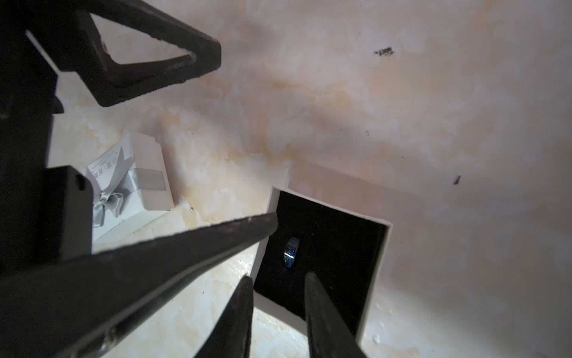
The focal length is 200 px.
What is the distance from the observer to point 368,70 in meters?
0.154

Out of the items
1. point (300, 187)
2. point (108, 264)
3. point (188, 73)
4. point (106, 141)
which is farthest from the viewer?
point (106, 141)

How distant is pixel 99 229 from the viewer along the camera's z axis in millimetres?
182

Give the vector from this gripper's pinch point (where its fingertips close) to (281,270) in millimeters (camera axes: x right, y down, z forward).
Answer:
(1, 11, 40)

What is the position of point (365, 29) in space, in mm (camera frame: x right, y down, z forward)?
(69, -105, 158)

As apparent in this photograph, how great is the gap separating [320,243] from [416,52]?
0.470ft

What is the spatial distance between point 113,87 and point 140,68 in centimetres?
1.8

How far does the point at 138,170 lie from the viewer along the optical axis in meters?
0.177

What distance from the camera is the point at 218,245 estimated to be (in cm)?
6.0

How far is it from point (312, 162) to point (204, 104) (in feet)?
0.415

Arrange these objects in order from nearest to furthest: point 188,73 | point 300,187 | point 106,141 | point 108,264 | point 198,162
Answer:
point 108,264
point 188,73
point 300,187
point 198,162
point 106,141

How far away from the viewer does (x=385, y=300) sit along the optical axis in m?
0.131

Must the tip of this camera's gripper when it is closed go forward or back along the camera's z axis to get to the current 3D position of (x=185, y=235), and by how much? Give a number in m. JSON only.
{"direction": "back", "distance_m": 0.039}

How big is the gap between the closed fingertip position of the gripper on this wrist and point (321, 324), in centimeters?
2.7

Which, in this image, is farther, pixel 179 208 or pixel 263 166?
pixel 179 208

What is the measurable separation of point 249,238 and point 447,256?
0.129 metres

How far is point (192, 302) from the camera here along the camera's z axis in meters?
0.181

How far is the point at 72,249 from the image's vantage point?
0.259 ft

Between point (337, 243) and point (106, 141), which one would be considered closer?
point (337, 243)

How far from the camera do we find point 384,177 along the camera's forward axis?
0.140 m

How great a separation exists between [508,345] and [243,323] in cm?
14.9

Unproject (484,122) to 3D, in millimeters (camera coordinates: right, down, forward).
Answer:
(129, -29, 125)

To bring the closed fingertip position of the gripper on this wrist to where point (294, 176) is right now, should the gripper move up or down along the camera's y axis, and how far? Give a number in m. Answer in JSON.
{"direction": "up", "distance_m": 0.048}

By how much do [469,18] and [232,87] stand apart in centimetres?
18.6

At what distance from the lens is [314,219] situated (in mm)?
135

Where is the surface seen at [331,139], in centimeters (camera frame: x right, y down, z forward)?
(4.1, -2.4, 15.7)

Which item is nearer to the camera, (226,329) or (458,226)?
(226,329)
